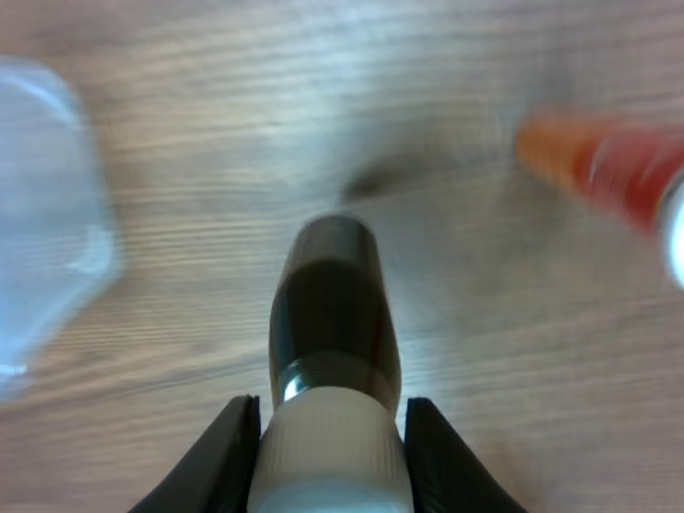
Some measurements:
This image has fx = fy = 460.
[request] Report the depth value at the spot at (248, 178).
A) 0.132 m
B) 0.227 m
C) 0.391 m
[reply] B
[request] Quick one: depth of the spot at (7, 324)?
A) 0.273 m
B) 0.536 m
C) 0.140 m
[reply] A
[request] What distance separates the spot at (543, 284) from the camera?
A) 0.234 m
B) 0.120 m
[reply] A
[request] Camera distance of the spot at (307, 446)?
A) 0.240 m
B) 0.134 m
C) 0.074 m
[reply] C
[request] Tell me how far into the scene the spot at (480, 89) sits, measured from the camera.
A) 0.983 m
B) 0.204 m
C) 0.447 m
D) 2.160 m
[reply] B
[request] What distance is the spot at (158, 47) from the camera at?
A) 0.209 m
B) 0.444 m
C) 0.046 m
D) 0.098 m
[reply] A
